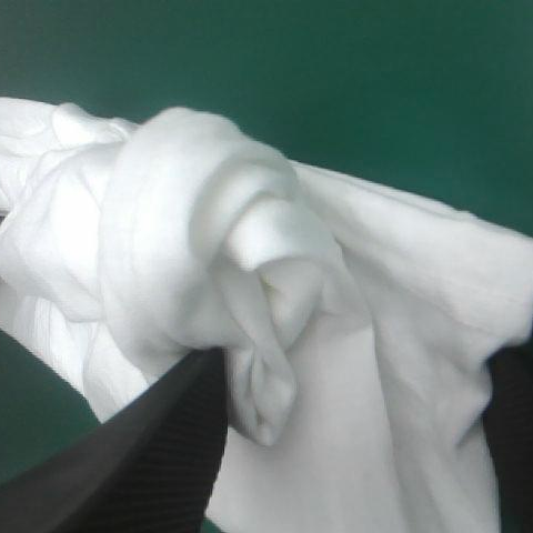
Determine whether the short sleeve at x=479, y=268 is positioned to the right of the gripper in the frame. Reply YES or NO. YES.
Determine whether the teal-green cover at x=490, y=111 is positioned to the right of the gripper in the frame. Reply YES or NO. YES.
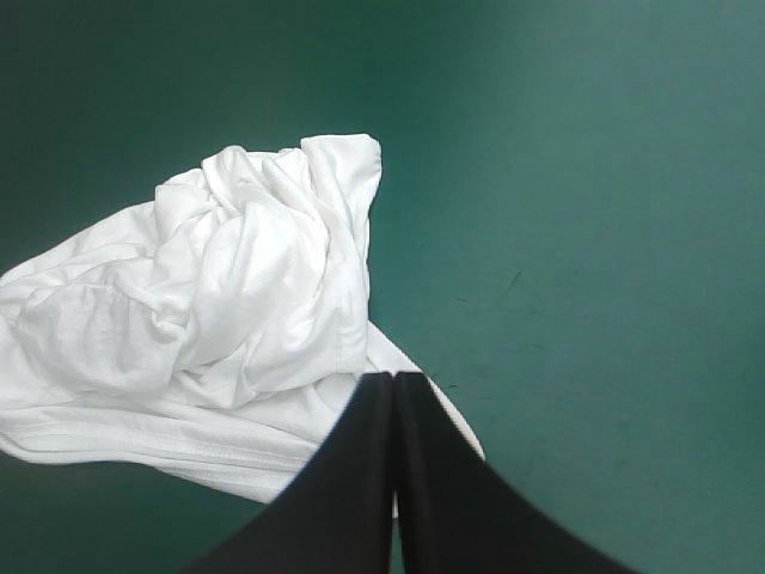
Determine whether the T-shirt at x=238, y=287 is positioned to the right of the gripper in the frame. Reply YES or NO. NO.
